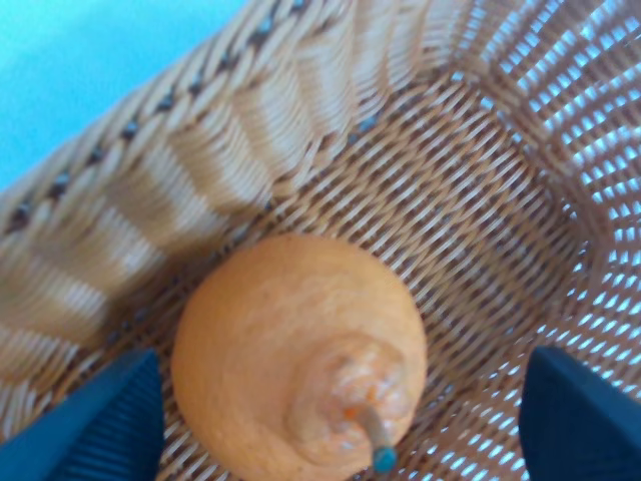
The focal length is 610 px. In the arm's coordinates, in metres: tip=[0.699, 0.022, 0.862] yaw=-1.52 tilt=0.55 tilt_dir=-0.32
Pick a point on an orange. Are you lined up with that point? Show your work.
Orange: at (298, 353)
Going straight down, the gripper lands at: (312, 375)
Error right in the image: about -0.002 m
Error up in the image: about 0.005 m
Image right, in the arm's axes = (cos(yaw), sin(yaw)) = (cos(-1.52), sin(-1.52)) = (0.051, -0.999)
Image up, in the arm's axes = (-sin(yaw), cos(yaw)) = (0.999, 0.051)
Move = error right * image right + error up * image up = -0.002 * (0.051, -0.999) + 0.005 * (0.999, 0.051) = (0.005, 0.002) m
New position = tip + move = (0.699, 0.022) + (0.005, 0.002) = (0.704, 0.024) m
Distance to move = sqrt(0.005^2 + 0.002^2) = 0.005 m
Lined up (within 0.02 m)? 0.005 < 0.02, so yes
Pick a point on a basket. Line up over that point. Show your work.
Basket: at (301, 111)
Going straight down, the gripper lands at: (312, 375)
Error right in the image: about 0.004 m
Error up in the image: about 0.079 m
Image right, in the arm's axes = (cos(yaw), sin(yaw)) = (cos(-1.52), sin(-1.52)) = (0.051, -0.999)
Image up, in the arm's axes = (-sin(yaw), cos(yaw)) = (0.999, 0.051)
Move = error right * image right + error up * image up = 0.004 * (0.051, -0.999) + 0.079 * (0.999, 0.051) = (0.079, 0.000) m
New position = tip + move = (0.699, 0.022) + (0.079, 0.000) = (0.778, 0.022) m
Distance to move = sqrt(0.079^2 + 0.000^2) = 0.079 m
Lined up before the move (within 0.02 m)? 0.079 >= 0.02, so no
